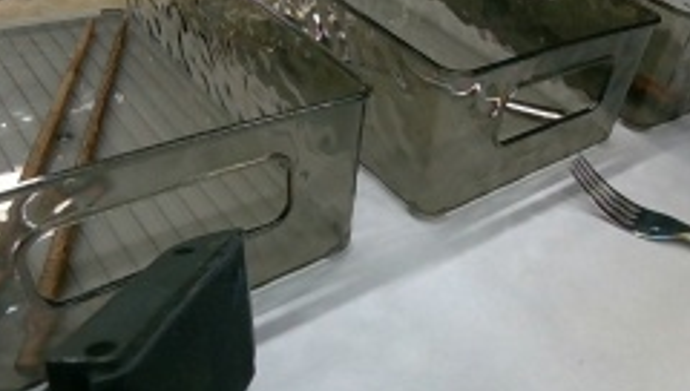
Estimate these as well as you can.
Looking at the point at [286, 222] and the point at [139, 222], the one further back is the point at [139, 222].
The point at [493, 202] and the point at [444, 4] sit about 21 cm from each other.
The distance from the point at [530, 64] to the point at [286, 222] is 12 cm.
The point at [340, 309] and the point at [311, 127] sit about 7 cm from each other.
Out of the point at [311, 127] and the point at [530, 64], the one further from the camera is the point at [530, 64].
Comparing how far the point at [340, 309] and the point at [444, 4] are from the camera, the nearer is the point at [340, 309].
As far as I can tell, the point at [493, 202] is 30 cm from the camera.
